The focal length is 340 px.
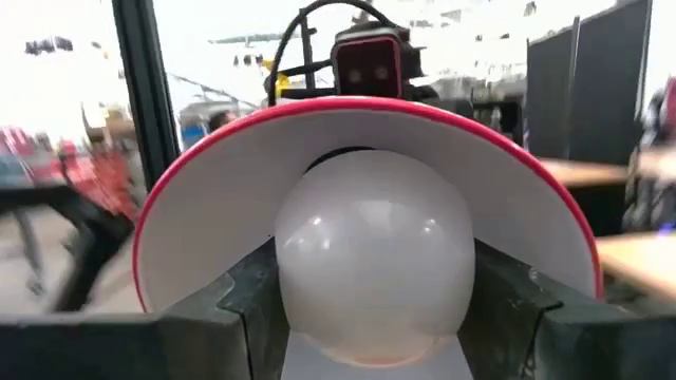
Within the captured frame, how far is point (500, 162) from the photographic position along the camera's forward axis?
3.37 inches

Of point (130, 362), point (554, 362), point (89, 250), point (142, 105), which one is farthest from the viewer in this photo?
point (89, 250)

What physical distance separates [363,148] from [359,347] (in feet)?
0.162

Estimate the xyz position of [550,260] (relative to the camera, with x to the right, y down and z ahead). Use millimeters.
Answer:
(62, 20, 99)

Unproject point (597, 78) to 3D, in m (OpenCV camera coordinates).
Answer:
(1.485, -0.638, 1.938)

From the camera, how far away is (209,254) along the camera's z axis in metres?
0.115

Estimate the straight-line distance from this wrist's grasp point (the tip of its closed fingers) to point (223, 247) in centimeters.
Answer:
4.9

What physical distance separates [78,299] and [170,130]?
0.931 feet

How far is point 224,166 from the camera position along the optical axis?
9.6 cm

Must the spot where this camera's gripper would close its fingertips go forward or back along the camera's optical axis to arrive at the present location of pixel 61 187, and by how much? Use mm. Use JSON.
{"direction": "forward", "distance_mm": 336}

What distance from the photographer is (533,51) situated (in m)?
2.379

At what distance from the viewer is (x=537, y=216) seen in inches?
3.70

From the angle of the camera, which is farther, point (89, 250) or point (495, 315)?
point (89, 250)

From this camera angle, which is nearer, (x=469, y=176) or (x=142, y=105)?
(x=469, y=176)

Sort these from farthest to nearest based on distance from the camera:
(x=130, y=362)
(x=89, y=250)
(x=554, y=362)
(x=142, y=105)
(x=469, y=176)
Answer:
(x=89, y=250), (x=142, y=105), (x=469, y=176), (x=554, y=362), (x=130, y=362)

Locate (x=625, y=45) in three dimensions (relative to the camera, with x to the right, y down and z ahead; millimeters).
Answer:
(1518, -759, 1787)

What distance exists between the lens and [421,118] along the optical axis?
81 millimetres

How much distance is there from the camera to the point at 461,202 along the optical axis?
0.088 meters

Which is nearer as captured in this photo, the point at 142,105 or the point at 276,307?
the point at 276,307

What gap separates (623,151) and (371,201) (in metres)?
2.337

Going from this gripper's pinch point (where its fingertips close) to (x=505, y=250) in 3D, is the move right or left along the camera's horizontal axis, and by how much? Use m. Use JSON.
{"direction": "right", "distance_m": 0.041}

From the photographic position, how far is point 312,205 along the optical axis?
0.081 m

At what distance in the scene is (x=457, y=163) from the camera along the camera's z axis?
0.291 ft

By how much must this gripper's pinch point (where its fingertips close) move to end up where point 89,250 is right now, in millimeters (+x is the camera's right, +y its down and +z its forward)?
(-345, 63, 351)

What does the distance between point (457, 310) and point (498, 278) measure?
0.040 ft

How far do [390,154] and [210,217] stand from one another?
0.059 m
